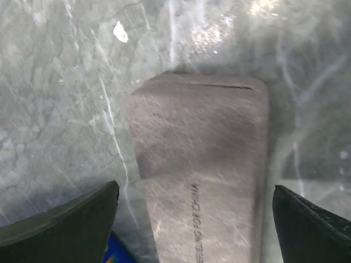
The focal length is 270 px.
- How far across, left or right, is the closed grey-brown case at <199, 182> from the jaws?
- Right by 0.3 cm.
